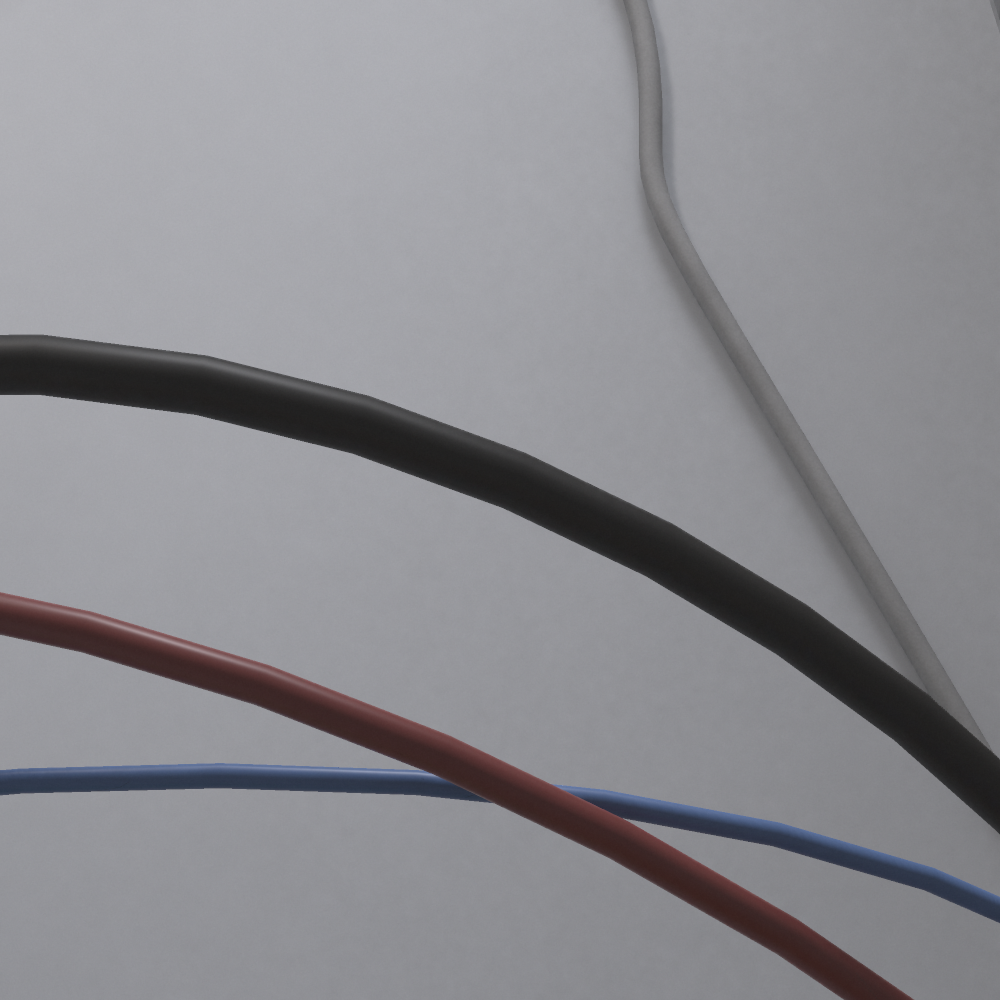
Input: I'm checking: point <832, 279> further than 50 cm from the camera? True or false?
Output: True
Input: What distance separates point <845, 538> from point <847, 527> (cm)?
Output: Looks like 0.3 cm.
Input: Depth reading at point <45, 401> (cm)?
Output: 67.4 cm from the camera.
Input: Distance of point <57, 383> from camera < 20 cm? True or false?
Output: False
